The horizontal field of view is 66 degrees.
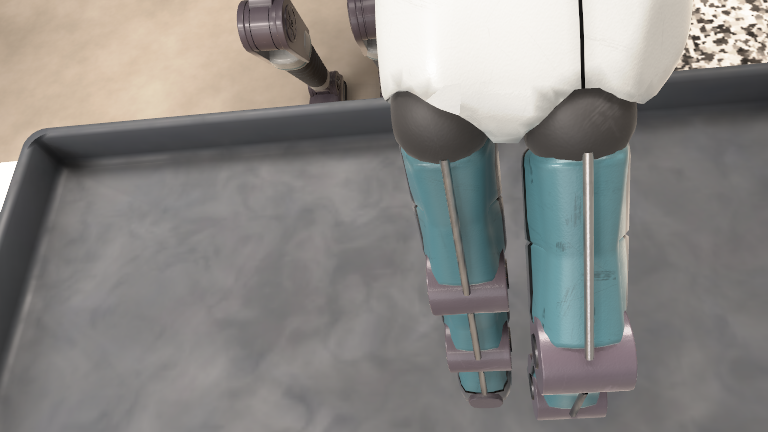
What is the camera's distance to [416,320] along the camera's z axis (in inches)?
14.33

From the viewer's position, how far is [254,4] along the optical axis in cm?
111.6

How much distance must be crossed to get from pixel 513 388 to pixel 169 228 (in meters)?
0.26

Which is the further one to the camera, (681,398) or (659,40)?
(681,398)

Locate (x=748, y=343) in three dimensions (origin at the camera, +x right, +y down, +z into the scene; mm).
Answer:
(206, 72, 333)

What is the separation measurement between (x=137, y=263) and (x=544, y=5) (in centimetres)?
36.6

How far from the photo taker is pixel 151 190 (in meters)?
0.44

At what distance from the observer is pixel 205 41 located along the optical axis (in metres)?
1.83

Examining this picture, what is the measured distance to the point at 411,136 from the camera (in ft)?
0.42

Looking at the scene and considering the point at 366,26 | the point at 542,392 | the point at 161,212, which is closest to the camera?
the point at 542,392

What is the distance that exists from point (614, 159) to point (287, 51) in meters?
1.20

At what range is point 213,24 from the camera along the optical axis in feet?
6.10

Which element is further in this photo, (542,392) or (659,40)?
(542,392)

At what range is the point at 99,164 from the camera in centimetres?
45.4

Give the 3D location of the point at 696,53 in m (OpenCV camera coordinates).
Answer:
(0.235, -0.122, 0.444)

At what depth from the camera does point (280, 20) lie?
110.2cm

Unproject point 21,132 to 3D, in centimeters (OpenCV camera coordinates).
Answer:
(-108.4, -25.0, 176.5)

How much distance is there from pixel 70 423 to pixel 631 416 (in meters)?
0.33

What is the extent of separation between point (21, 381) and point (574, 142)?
0.40m

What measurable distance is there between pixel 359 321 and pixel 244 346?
2.92 inches

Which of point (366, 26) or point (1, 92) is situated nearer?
point (366, 26)

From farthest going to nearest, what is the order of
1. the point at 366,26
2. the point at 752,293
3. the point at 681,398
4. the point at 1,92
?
the point at 1,92 → the point at 366,26 → the point at 752,293 → the point at 681,398

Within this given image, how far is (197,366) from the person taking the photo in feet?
1.21
